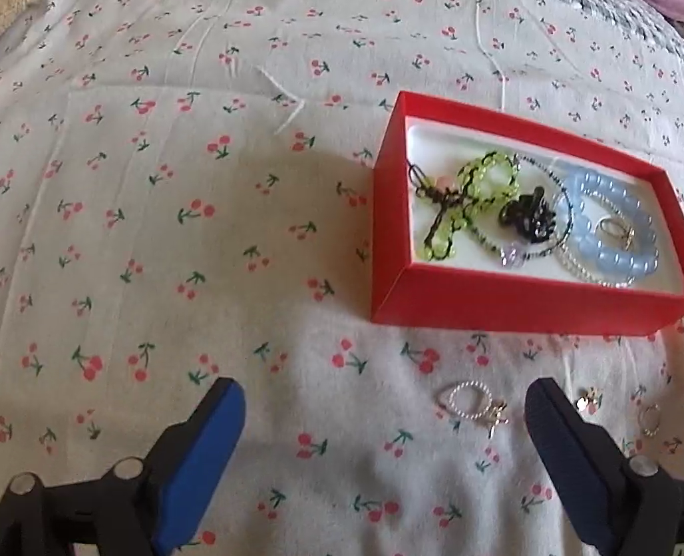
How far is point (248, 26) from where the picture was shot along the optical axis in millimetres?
232

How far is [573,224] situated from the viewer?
173mm

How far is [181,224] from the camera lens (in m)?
0.184

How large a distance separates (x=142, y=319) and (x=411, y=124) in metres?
0.151

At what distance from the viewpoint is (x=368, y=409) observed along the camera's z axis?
0.162 meters

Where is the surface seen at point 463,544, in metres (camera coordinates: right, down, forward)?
(0.049, 0.115, 0.144)

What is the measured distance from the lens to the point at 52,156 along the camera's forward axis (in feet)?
0.644

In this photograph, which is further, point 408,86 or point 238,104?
point 408,86

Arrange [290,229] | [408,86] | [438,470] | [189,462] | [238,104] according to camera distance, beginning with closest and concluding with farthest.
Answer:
[189,462]
[438,470]
[290,229]
[238,104]
[408,86]

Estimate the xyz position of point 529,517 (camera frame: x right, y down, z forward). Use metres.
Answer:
(0.084, 0.111, 0.151)

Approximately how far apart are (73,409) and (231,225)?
11.3 cm

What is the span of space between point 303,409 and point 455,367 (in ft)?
0.232

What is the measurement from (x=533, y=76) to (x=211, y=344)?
0.929ft

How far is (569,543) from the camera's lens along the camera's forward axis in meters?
0.144

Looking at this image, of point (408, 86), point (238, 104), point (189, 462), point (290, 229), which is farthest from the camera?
point (408, 86)

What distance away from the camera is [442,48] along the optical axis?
254mm

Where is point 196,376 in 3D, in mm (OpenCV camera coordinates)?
(-60, 40, 158)

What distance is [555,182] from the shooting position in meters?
0.181

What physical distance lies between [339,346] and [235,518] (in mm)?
84

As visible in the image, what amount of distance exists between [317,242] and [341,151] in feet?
0.190

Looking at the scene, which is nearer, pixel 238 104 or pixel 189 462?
pixel 189 462

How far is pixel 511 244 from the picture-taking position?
167mm

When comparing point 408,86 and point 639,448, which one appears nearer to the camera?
point 639,448
